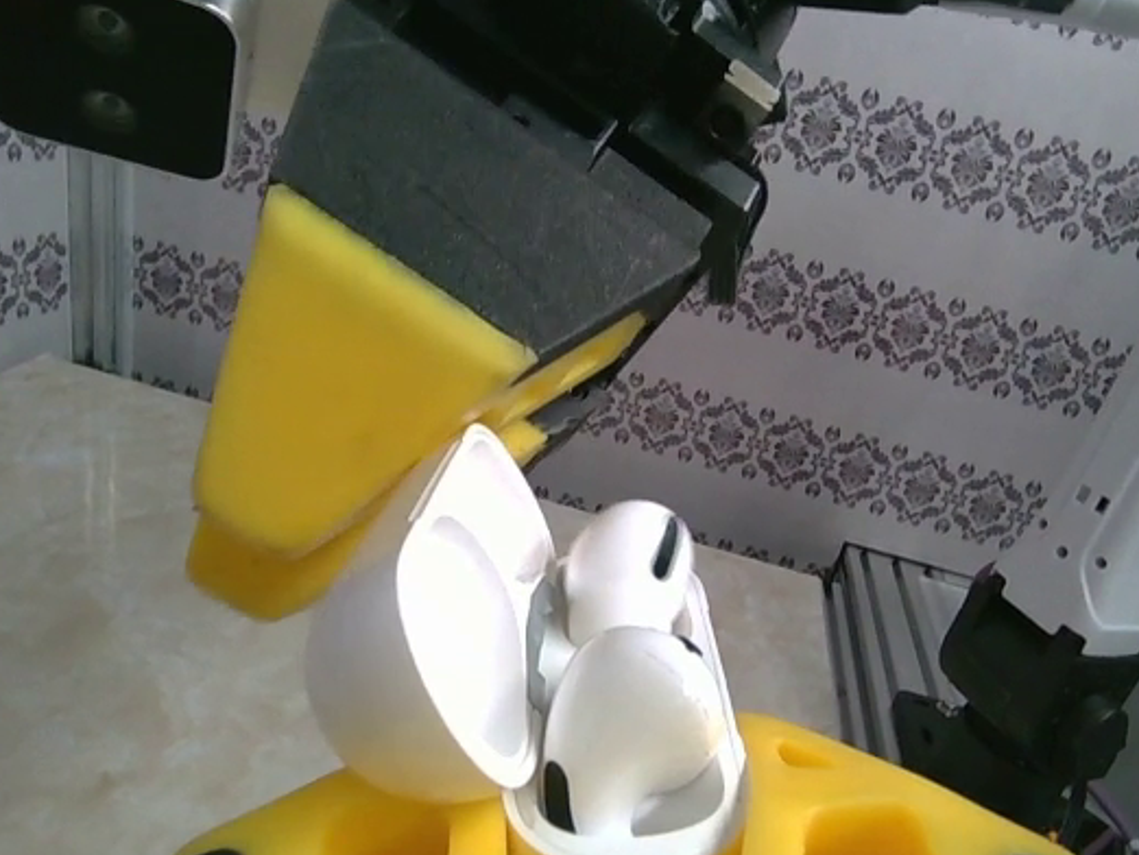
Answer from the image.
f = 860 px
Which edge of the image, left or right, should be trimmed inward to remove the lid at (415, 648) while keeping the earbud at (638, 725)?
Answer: Left.
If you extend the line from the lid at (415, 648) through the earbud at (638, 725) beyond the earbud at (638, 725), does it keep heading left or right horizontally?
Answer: Right.
